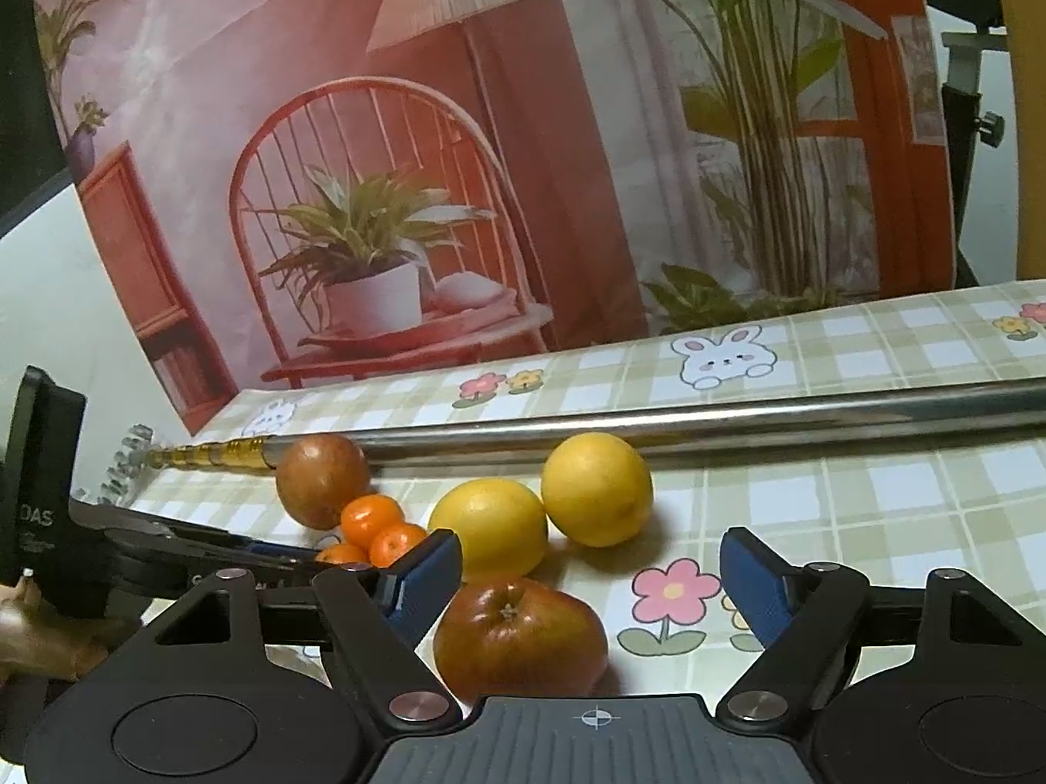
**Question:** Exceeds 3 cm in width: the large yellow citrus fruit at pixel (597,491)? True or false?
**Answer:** True

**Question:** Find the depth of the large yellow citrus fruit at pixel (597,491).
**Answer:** Maybe 26.1 cm.

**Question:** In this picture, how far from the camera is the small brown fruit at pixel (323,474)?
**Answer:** About 33.3 cm.

